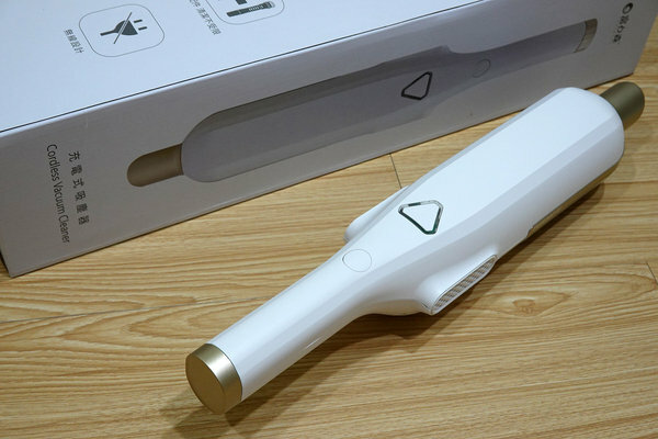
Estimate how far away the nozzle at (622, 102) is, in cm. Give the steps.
Edge pixels: (613, 85), (638, 119)
Actual span ≈ 3.4 cm
Span in pixels = sqrt((638 - 613)^2 + (119 - 85)^2) = 42 px
Focal length ≈ 990 px
Distance from the camera = focal length * actual span / span in pixels = 990 * 3.4 / 42 = 80.1 cm
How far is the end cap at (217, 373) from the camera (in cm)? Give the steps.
Edge pixels: (195, 350), (233, 407)
Actual span ≈ 4.0 cm
Span in pixels = sqrt((233 - 195)^2 + (407 - 350)^2) = 69 px
Distance from the camera = focal length * actual span / span in pixels = 990 * 4.0 / 69 = 57.4 cm
